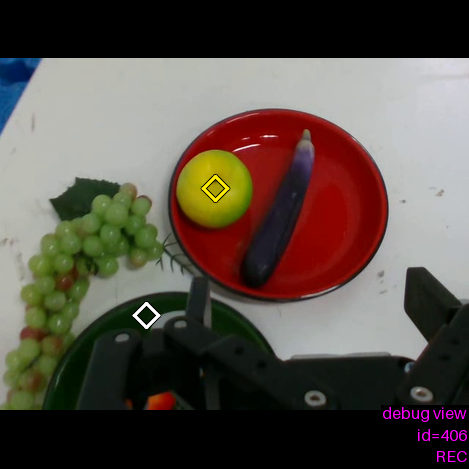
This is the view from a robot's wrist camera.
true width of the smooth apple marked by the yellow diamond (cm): 8.1
